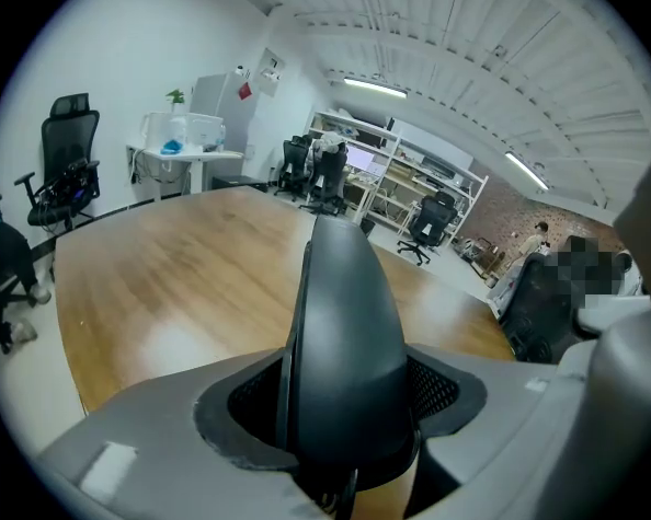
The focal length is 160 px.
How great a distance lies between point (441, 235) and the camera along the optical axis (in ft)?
6.253

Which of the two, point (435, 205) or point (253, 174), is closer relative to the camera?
point (435, 205)

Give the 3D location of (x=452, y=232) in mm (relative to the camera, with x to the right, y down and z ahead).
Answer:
(2455, -525, 2667)

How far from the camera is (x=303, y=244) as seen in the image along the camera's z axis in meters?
0.335

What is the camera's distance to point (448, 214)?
5.605 ft

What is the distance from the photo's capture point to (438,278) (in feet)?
1.369

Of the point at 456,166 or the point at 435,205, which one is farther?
the point at 456,166

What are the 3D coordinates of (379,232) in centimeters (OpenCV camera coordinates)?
(93.4, -47.4, 272.2)

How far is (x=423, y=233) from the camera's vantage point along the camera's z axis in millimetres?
2006

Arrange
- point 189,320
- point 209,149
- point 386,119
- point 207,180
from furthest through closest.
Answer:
point 386,119
point 207,180
point 209,149
point 189,320

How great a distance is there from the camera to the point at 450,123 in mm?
2035

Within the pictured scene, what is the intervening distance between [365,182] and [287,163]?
1264 mm

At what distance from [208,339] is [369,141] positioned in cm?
521.5

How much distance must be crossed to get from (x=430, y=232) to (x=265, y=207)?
7.144 ft

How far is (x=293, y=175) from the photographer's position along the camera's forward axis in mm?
2424

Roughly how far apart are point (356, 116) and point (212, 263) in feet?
16.723

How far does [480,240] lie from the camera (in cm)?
339.3

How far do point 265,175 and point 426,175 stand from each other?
302.1 cm

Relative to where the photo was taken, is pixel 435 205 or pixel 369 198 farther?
pixel 369 198

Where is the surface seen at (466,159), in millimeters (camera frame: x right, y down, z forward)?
(3807, -2758, 3138)

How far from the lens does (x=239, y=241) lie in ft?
0.908

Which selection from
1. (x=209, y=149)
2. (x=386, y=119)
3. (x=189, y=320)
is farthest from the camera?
(x=386, y=119)

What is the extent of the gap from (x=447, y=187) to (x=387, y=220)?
1457 mm
